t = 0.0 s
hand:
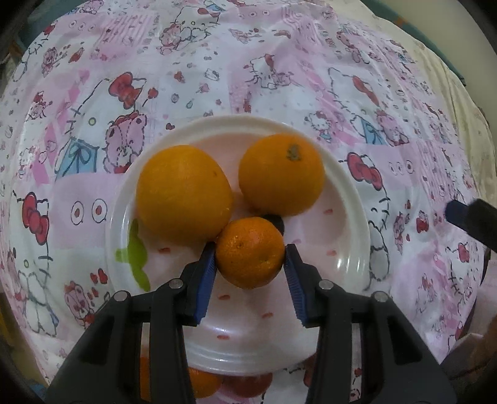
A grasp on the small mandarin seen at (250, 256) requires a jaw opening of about 4 centimeters.
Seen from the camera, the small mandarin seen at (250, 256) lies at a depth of 10 centimeters.
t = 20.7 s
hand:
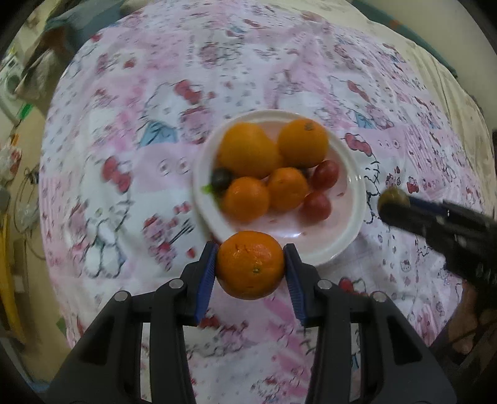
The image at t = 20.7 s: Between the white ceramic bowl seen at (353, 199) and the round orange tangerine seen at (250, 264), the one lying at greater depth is the white ceramic bowl.
